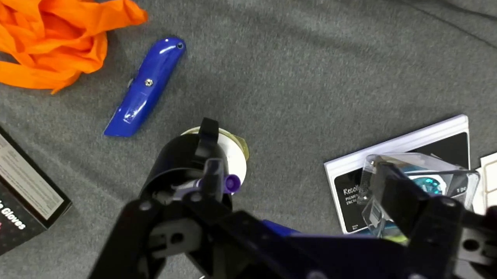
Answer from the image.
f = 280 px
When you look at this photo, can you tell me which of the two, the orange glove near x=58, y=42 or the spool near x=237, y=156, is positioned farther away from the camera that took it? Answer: the spool
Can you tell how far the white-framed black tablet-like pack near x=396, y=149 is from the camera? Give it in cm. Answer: 39.5 cm
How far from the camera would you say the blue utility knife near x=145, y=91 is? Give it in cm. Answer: 32.1 cm
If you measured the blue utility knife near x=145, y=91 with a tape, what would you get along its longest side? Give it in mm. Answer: 134 mm
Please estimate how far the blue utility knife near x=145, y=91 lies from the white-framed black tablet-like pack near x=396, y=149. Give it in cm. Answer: 33.7 cm
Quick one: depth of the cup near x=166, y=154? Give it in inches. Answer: 10.6 in
